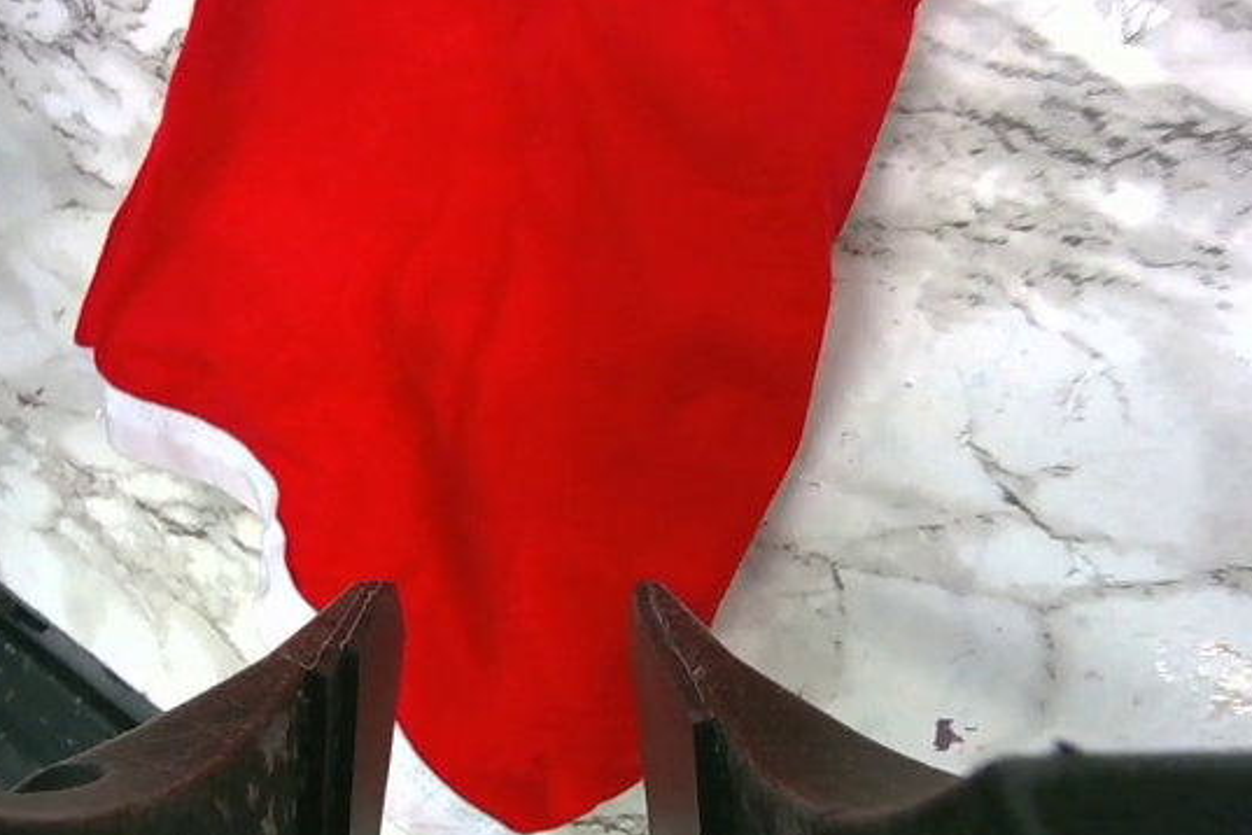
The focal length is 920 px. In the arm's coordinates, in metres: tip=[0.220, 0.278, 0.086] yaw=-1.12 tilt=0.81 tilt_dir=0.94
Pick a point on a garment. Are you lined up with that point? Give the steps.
Garment: pixel (462, 278)
Going straight down, the gripper lands at: (647, 528)
Gap right in the picture ≈ -0.043 m
Gap up in the picture ≈ 0.055 m
Picture right, in the arm's axes = (cos(yaw), sin(yaw)) = (cos(-1.12), sin(-1.12)) = (0.436, -0.900)
Picture up, in the arm's axes = (-sin(yaw), cos(yaw)) = (0.900, 0.436)
Move = gap right × picture right + gap up × picture up = -0.043 × (0.436, -0.900) + 0.055 × (0.900, 0.436) = (0.031, 0.063) m
New position = tip + move = (0.220, 0.278) + (0.031, 0.063) = (0.251, 0.341) m
Length of the move = √(0.031² + 0.063²) = 0.070 m
Lined up (within 0.02 m)? 0.070 ≥ 0.02, so no
